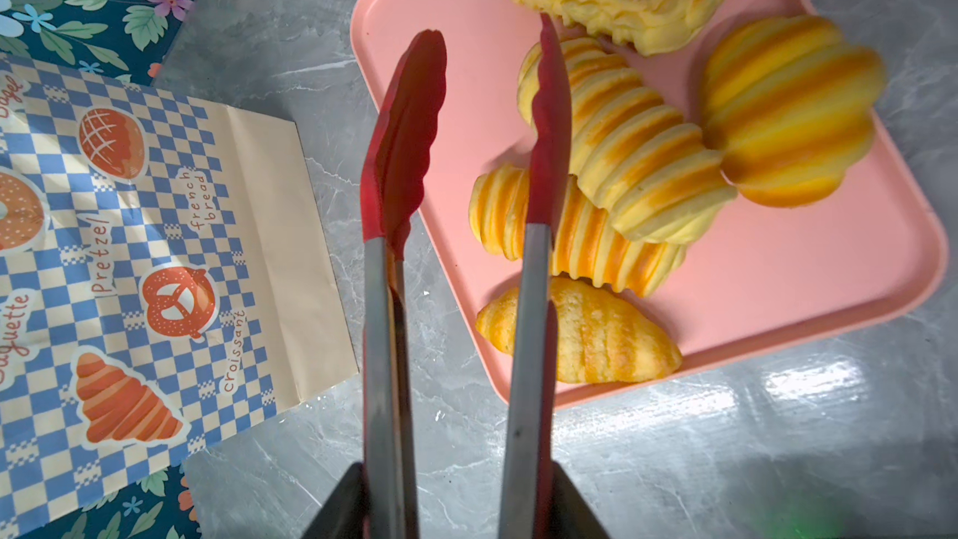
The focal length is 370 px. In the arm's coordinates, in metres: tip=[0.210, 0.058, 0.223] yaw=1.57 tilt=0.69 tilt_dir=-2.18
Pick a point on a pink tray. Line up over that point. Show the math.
Pink tray: pixel (816, 268)
Spot straight below the gripper: (448, 479)
Offset right in the picture ≈ 0.106 m
Offset up in the picture ≈ 0.038 m
Picture right, in the arm's axes = (cos(yaw), sin(yaw)) = (cos(1.57), sin(1.57)) = (0.001, 1.000)
Picture up, in the arm's axes = (-sin(yaw), cos(yaw)) = (-1.000, 0.001)
Move = offset right · picture right + offset up · picture up = 0.106 · (0.001, 1.000) + 0.038 · (-1.000, 0.001) = (-0.038, 0.106) m
Target = tip + move = (0.210, 0.058) + (-0.038, 0.106) = (0.172, 0.164) m
Length of the move = √((-0.038)² + 0.106²) = 0.113 m
Already lined up (within 0.02 m)? 0.113 ≥ 0.02, so no
